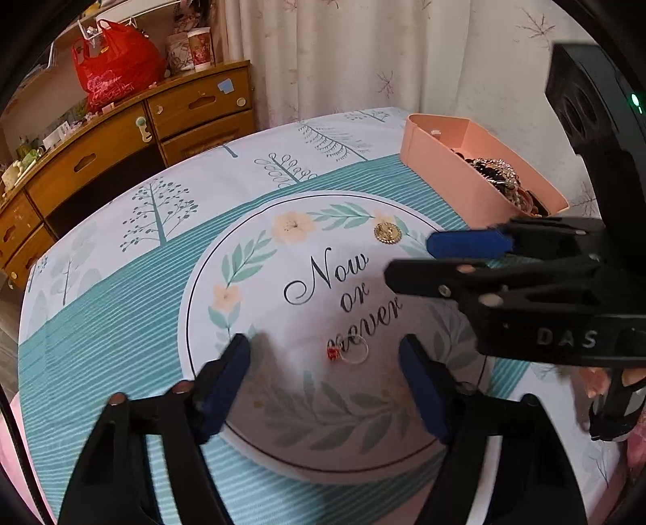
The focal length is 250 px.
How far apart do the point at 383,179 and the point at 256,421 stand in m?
0.21

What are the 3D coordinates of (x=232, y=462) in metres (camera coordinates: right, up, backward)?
(-0.043, -0.092, -0.089)

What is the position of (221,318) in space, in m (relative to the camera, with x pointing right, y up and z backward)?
(-0.058, -0.026, -0.135)

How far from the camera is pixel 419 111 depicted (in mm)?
374

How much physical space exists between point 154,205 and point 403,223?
23.2cm

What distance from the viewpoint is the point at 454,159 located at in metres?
0.17

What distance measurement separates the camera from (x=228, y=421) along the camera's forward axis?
4.01 inches

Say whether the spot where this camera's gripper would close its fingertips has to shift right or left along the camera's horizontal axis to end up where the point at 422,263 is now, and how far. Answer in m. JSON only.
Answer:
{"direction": "right", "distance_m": 0.047}

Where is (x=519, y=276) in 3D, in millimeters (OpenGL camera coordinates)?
(70, -1, -68)

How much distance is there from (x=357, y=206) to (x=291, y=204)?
0.05 metres

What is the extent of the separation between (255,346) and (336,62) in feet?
1.91

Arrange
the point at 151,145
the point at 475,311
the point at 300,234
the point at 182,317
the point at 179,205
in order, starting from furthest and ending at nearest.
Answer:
the point at 151,145, the point at 179,205, the point at 300,234, the point at 182,317, the point at 475,311

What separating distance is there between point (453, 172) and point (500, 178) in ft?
0.21

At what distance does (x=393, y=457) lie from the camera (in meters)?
0.09

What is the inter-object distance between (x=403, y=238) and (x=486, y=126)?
0.28m

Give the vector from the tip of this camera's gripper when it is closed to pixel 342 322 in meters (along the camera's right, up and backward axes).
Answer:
(0.012, 0.008, -0.005)

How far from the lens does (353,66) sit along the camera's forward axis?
397mm

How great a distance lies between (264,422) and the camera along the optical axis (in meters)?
0.10

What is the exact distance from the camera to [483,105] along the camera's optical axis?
0.24 m

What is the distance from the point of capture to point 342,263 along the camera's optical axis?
0.16m

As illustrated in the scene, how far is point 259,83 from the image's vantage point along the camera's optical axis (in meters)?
0.59

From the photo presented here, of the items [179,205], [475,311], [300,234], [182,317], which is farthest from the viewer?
[179,205]

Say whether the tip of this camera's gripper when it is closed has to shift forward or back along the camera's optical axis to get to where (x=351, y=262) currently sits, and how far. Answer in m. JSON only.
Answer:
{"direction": "forward", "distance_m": 0.028}

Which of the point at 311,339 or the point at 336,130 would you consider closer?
the point at 311,339

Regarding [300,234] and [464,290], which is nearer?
[464,290]

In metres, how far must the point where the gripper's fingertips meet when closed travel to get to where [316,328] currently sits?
0.006

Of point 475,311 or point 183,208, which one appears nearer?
point 475,311
